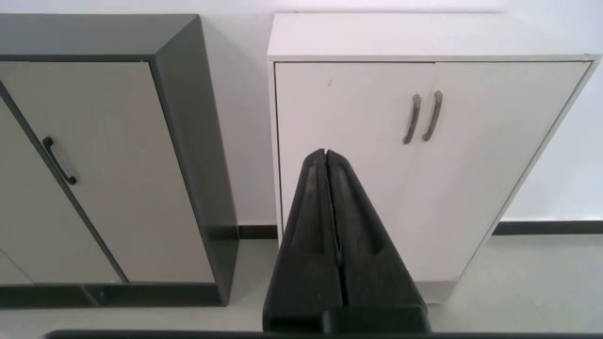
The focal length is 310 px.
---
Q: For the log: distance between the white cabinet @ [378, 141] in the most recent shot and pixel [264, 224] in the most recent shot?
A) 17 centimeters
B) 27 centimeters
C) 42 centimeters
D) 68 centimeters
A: D
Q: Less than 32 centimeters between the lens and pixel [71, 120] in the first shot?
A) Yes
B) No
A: B
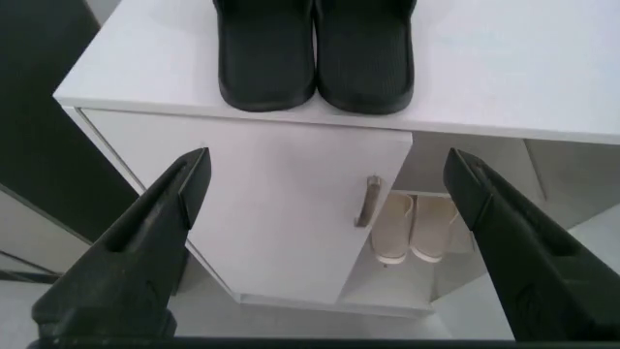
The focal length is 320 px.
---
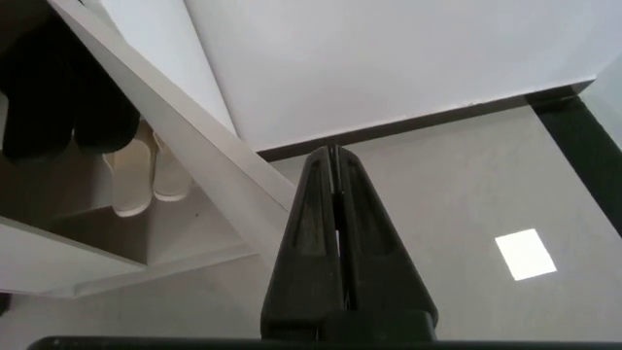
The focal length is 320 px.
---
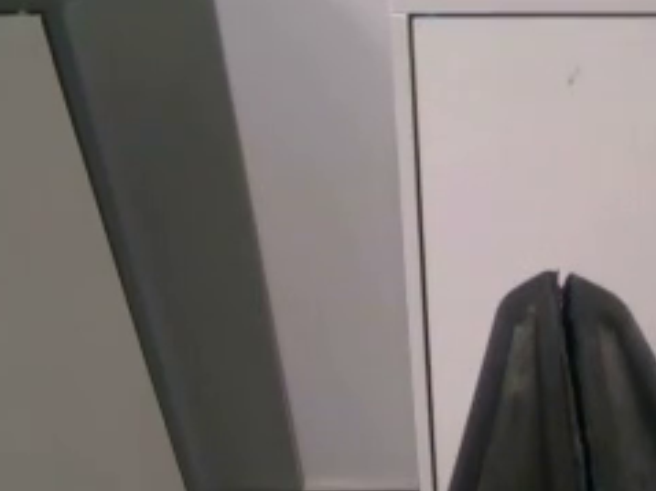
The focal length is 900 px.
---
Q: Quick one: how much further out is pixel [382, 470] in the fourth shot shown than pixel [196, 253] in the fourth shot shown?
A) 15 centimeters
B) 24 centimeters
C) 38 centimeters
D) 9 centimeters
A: C
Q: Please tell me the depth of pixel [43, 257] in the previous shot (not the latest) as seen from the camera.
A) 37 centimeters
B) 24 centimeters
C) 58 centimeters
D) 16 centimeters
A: C
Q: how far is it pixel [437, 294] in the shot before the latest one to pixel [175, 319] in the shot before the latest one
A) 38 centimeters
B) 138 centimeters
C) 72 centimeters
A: C
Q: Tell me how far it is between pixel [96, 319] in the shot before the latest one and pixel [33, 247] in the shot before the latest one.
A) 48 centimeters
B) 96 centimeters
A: A
